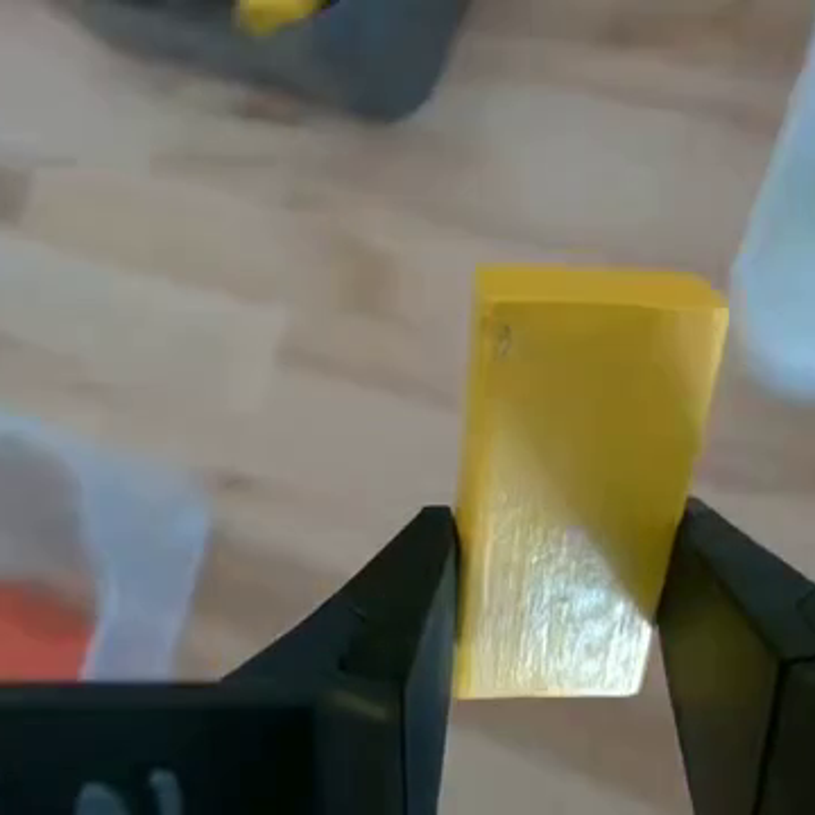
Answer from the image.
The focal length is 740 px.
Hooking the yellow block at (596, 338) and towing it rightward across the picture would take it which way, away from the centre or toward the centre?
Away from the centre.
The yellow block at (596, 338) sits toward which compass direction, east or west, if this photo was taken with the camera level and looking north?
East.
